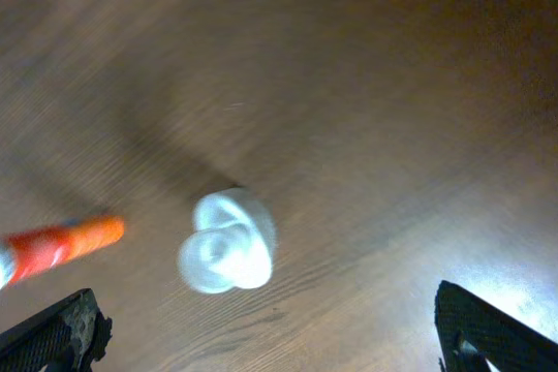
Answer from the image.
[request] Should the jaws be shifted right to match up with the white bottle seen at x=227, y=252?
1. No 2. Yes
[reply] 1.
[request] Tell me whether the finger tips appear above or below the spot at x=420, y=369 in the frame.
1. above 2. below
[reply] 1.
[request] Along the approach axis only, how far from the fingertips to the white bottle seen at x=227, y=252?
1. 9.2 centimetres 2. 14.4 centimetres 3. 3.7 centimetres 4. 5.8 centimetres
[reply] 4.
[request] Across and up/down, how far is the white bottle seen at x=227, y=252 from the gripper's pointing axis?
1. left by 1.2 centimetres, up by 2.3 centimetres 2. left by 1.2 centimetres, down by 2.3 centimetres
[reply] 2.
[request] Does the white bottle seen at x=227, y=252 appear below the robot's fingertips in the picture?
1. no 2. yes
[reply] 1.
